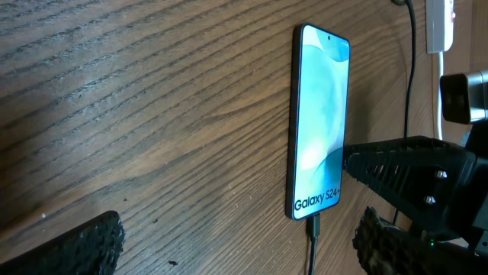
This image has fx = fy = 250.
range to the phone seen at x=319, y=126 from gripper tips - 14.1 centimetres
